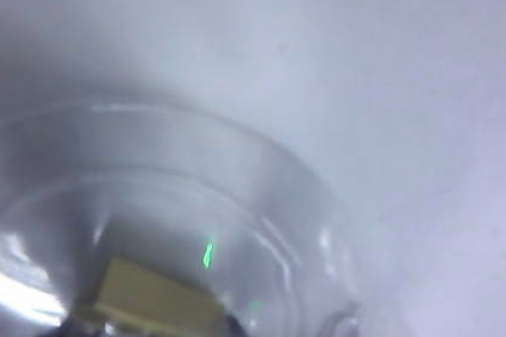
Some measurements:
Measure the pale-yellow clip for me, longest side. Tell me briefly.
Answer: Measured along its longest side, the pale-yellow clip is about 2.6 centimetres.
